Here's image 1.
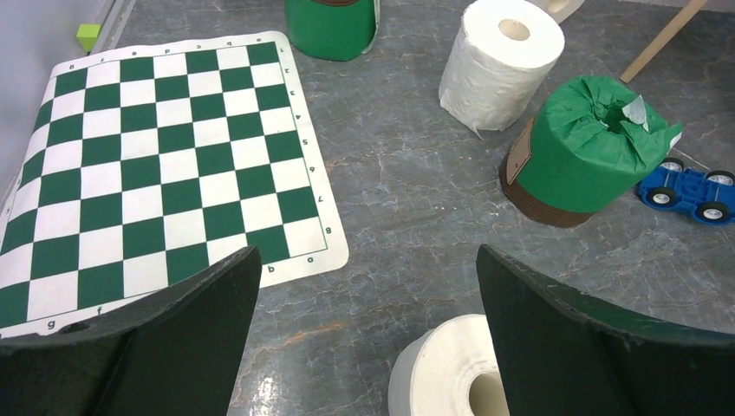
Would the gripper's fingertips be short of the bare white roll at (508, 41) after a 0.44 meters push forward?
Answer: no
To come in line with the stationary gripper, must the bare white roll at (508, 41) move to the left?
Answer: yes
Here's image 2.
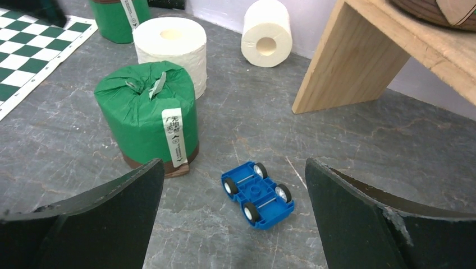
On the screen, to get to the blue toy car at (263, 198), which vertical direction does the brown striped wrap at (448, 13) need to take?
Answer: down
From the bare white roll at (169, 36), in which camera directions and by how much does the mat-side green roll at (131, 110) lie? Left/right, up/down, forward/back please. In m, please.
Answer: 0.001 to the left, 0.134 down, 0.137 back
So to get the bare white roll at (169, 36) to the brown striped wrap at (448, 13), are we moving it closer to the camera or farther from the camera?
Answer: closer
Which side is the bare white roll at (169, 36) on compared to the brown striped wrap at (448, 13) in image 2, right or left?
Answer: left
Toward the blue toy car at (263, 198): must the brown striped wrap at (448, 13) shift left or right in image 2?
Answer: left
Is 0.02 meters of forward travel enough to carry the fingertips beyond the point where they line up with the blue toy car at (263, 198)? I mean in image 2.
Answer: no
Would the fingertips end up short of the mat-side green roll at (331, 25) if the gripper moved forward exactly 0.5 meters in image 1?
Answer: no
